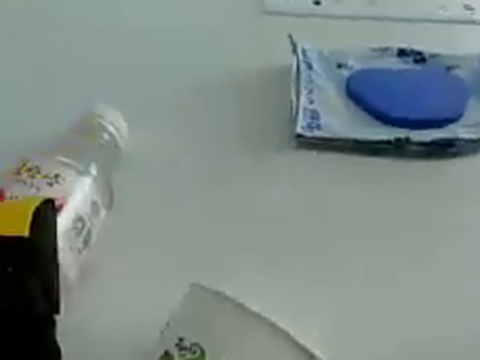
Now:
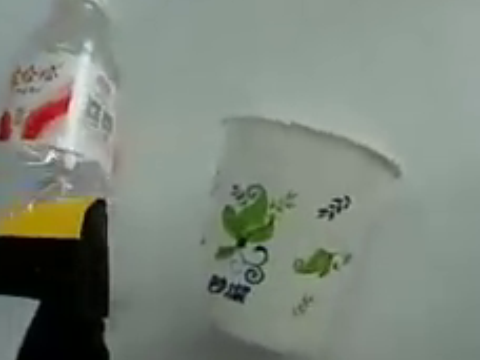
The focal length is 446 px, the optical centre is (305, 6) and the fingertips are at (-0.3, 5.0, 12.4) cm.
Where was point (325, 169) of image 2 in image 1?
[262, 355]
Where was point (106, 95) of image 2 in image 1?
[94, 216]
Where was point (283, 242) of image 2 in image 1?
out of view
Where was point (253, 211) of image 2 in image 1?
out of view
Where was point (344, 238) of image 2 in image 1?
out of view
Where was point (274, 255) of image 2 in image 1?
out of view
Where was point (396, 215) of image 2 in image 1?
out of view
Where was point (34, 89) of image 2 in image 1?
[34, 186]
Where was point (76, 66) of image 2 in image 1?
[77, 184]
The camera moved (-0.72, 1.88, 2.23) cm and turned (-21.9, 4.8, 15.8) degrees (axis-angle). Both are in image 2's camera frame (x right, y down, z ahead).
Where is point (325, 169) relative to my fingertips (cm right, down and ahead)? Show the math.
Match in image 1: (262, 355)
Lens distortion: too large to triangulate
Depth by eye: about 14.7 cm
Right of the camera: about 0.7 cm
Down from the camera: about 5.6 cm
Offset = (right, down, depth) - fingertips = (0.7, 5.6, 14.7) - (-0.3, 5.0, 12.4) = (1.0, 0.6, 2.3) cm
Between the fingers? no
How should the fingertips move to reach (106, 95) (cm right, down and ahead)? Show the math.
Match in image 1: (94, 216)
Lens distortion: too large to triangulate
Depth by eye: about 20.5 cm
Right of the camera: about -10.0 cm
Down from the camera: about 4.5 cm
Offset = (right, down, depth) - fingertips = (-10.0, 4.5, 20.5) - (-0.3, 5.0, 12.4) = (-9.7, -0.5, 8.1) cm
Between the fingers? no
